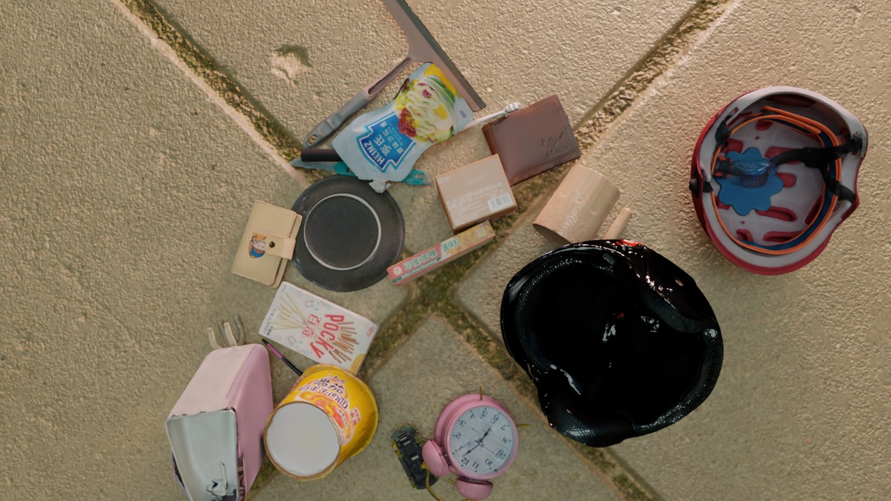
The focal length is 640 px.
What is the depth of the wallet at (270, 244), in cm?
93.7
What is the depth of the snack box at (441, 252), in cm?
90.6
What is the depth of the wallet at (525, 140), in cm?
93.8
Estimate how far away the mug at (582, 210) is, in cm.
90.9
